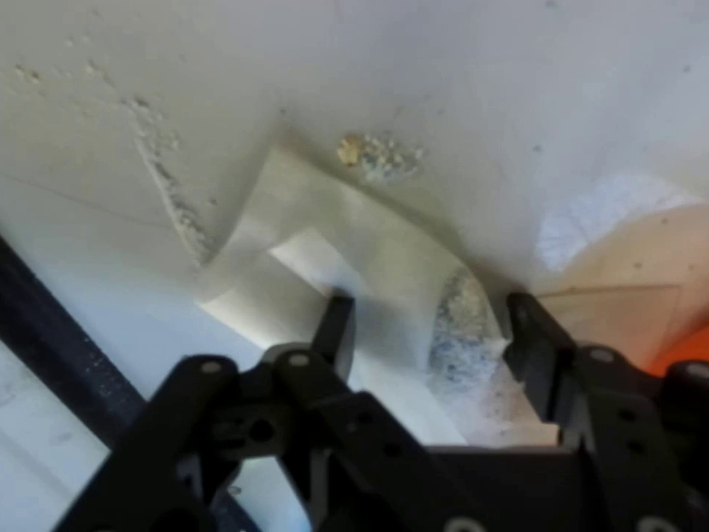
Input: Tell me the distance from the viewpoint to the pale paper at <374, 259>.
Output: About 157 mm
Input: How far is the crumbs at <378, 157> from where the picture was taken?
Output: About 145 mm
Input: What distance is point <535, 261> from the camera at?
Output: About 165 mm
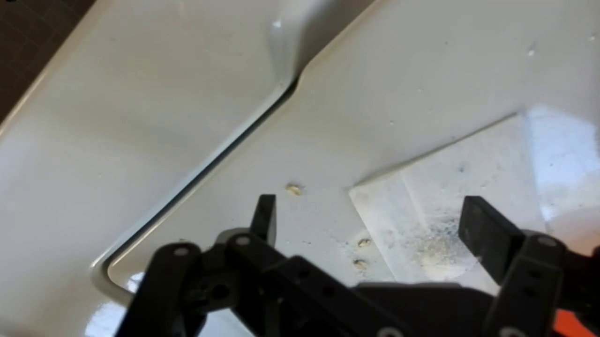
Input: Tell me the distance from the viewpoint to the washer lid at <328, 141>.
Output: About 180 mm
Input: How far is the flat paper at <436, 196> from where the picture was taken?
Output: About 199 mm
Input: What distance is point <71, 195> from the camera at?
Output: About 187 mm
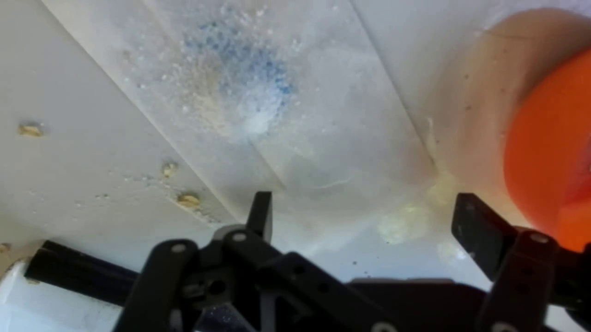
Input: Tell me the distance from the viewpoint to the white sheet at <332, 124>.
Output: About 155 mm
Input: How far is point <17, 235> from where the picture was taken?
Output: About 162 mm
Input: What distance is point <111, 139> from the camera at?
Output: About 147 mm
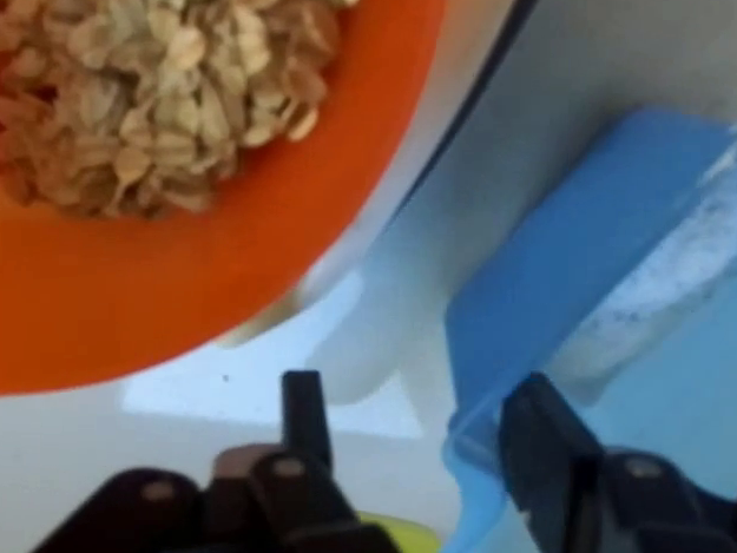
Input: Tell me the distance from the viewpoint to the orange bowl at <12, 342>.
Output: About 125 mm
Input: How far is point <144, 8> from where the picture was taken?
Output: About 128 mm
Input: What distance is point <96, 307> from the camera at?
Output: About 131 mm
